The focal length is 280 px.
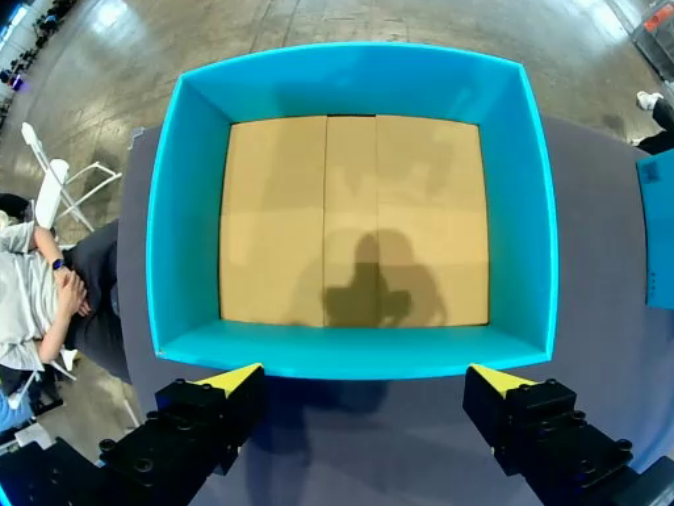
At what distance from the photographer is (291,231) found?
1.137 ft

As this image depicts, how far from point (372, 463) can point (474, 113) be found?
20.42 inches

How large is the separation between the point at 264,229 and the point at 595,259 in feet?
1.675

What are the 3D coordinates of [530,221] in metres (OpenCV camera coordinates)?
(0.185, -0.033, 0.221)

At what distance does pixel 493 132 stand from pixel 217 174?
0.362m

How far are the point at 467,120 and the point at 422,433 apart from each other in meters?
0.447

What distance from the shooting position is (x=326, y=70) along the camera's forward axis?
0.825ft

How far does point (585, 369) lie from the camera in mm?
295

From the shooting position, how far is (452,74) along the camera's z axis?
0.233 m

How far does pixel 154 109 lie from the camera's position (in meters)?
1.279

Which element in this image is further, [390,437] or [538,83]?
[538,83]

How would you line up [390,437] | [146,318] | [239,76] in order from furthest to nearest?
[146,318]
[390,437]
[239,76]

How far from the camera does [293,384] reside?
1.123ft

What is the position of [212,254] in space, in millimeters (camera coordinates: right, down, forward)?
(-164, 1, 340)

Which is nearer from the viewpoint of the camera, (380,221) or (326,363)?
(326,363)

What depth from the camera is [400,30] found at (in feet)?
3.739

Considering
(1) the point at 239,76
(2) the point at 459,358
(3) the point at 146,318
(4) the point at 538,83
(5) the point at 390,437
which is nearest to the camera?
(2) the point at 459,358

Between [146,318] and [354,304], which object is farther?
[146,318]

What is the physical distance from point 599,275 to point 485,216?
0.248m

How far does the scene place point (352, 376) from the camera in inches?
7.85

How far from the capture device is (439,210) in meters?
0.329

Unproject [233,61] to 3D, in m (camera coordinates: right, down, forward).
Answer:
(-0.114, -0.200, 0.225)

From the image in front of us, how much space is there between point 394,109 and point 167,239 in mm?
311
